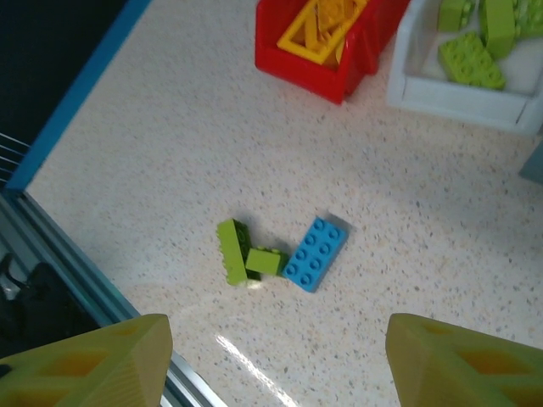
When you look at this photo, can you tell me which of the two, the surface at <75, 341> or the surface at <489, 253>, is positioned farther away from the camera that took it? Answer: The surface at <489, 253>
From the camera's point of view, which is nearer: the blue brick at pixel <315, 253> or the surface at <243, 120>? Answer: The blue brick at pixel <315, 253>
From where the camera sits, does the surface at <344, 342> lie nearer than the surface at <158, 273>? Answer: Yes
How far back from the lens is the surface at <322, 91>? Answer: ~0.331 metres
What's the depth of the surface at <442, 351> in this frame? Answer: ~0.067 metres
